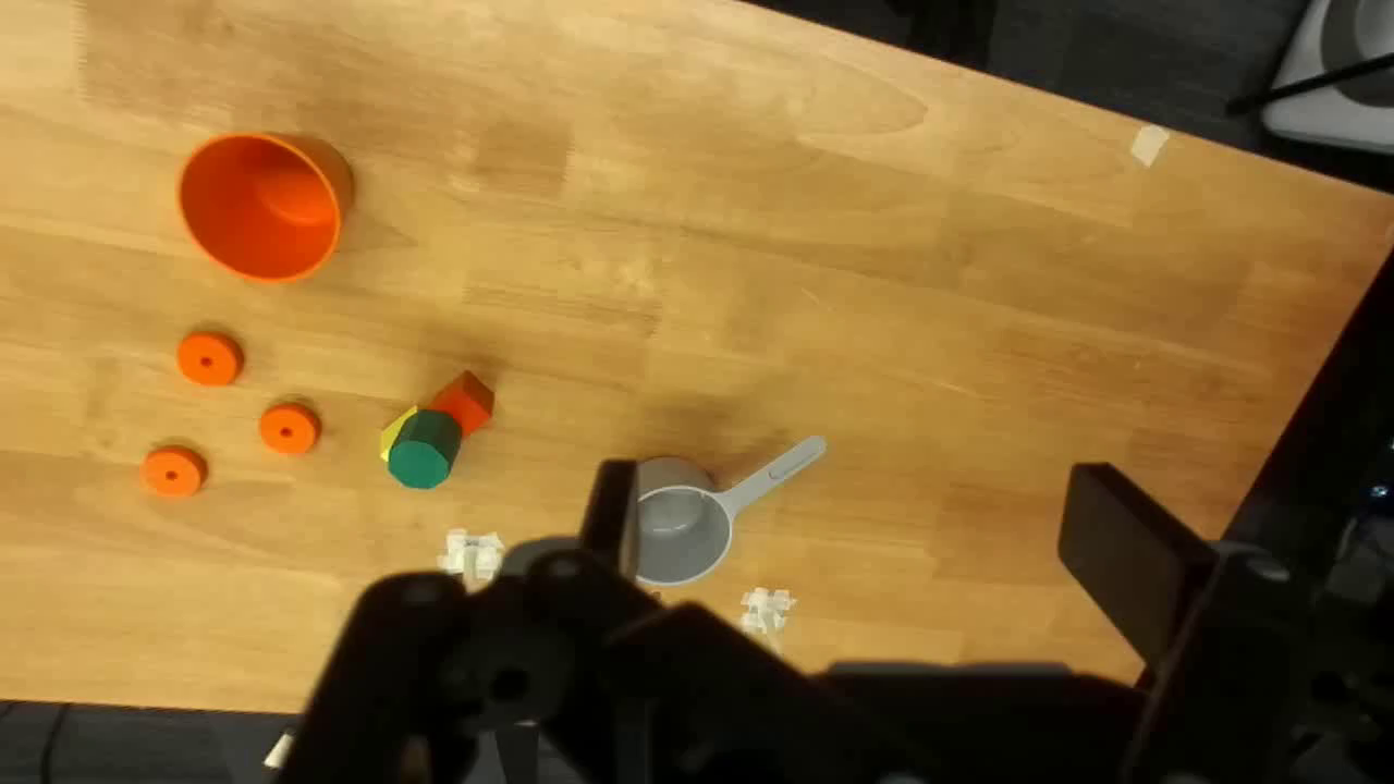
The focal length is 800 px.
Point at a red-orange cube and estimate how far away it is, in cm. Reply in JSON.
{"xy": [466, 399], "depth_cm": 53.0}
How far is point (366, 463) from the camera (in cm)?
57.3
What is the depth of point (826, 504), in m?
0.659
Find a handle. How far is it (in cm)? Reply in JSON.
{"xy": [806, 453], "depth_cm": 57.0}
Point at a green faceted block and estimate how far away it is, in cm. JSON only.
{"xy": [423, 453], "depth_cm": 50.0}
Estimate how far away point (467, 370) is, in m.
0.557
